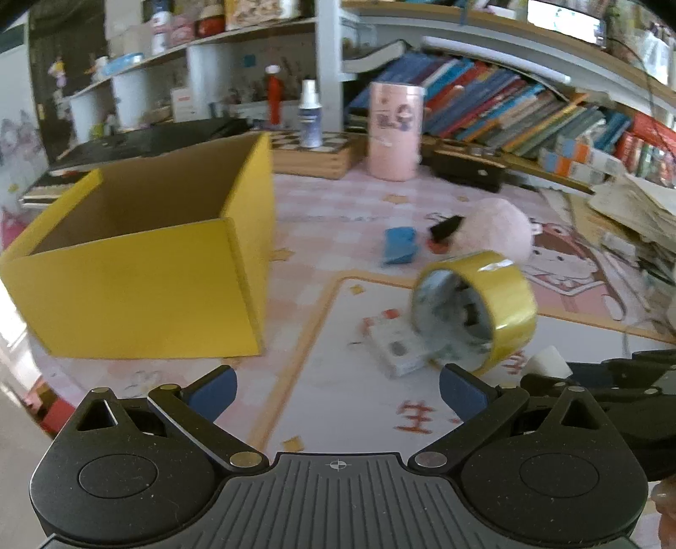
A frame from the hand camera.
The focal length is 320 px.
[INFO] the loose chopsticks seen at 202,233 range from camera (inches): No loose chopsticks in this image
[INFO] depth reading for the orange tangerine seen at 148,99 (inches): No orange tangerine in view
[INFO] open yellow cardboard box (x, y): 140,287
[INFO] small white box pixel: 397,346
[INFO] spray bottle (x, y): 309,116
